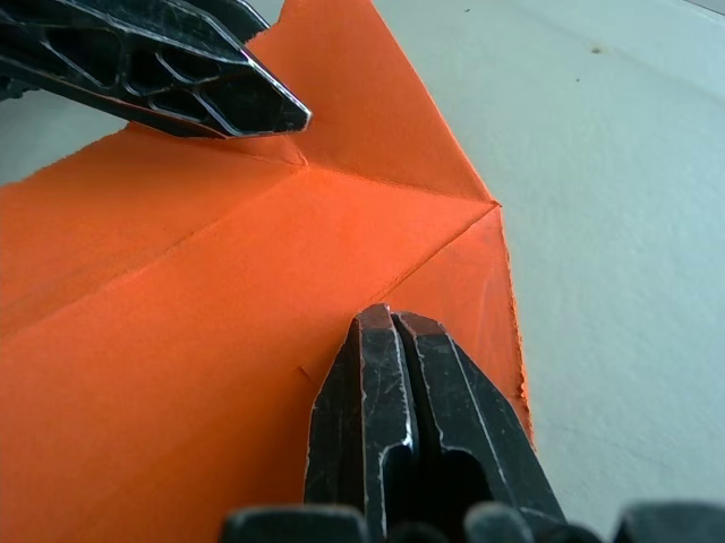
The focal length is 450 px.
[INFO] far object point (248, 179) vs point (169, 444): point (248, 179)
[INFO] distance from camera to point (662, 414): 10 cm
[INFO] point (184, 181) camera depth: 12 cm
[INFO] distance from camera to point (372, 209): 12 cm
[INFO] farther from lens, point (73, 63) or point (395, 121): point (395, 121)
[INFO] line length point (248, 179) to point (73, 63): 5 cm
